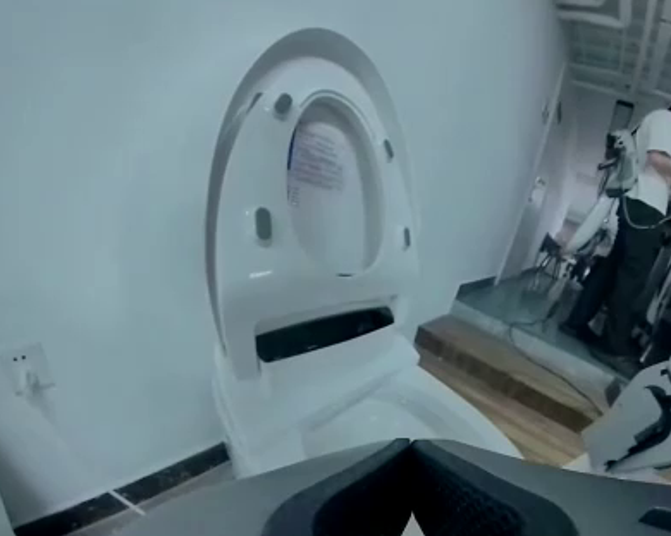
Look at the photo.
Range to the point at x=530, y=334 (inches)? -> About 43.2 inches
At what distance from the camera does the point at x=494, y=133 appear (inches)? -> About 43.1 inches
What's farther from the viewpoint: the point at x=422, y=323 or the point at x=322, y=328? -> The point at x=422, y=323
